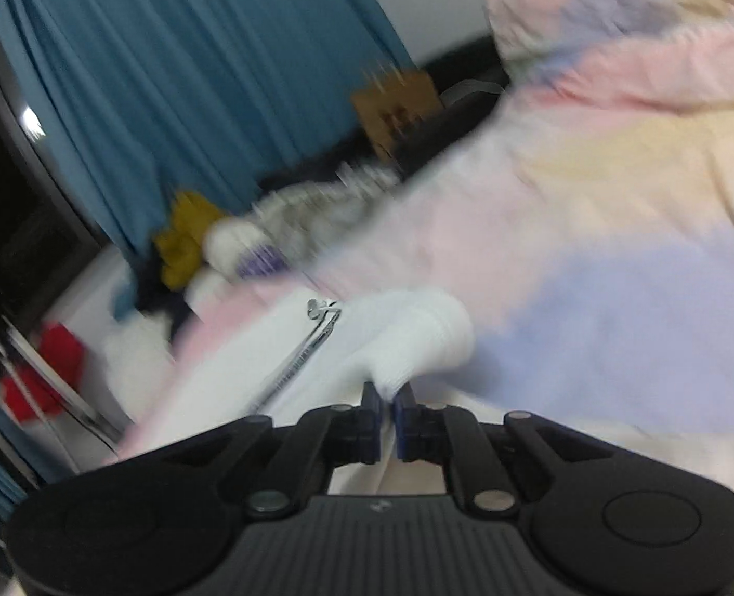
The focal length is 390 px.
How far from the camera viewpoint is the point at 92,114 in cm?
100.3

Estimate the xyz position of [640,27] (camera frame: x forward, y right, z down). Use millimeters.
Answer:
(419, 470, -478)

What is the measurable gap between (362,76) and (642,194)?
1.483 meters

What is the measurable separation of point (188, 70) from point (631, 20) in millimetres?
1399

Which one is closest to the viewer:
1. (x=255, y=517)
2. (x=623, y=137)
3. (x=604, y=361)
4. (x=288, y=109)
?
(x=255, y=517)

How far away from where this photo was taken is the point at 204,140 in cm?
124.8

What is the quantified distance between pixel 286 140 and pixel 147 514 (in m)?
1.500

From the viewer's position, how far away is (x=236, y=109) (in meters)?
1.279

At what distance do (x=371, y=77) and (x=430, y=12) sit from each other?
0.403 m

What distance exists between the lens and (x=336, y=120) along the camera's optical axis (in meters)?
1.456

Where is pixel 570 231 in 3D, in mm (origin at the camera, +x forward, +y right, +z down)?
(317, 186, -62)

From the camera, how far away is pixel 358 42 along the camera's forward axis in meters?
1.426

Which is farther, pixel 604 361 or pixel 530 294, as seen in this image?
pixel 530 294

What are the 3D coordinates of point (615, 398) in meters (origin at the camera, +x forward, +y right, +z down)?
(0.206, 0.160, 0.065)

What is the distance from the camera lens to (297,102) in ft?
4.499

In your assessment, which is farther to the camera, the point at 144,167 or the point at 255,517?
the point at 144,167

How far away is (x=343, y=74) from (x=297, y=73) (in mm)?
202

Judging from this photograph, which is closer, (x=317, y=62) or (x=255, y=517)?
(x=255, y=517)

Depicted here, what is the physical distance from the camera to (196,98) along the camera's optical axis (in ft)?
3.929

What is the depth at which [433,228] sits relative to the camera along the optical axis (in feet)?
1.430

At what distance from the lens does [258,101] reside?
4.248ft

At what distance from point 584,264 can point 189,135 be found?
53.80 inches

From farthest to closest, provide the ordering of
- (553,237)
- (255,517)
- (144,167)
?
(144,167) → (553,237) → (255,517)
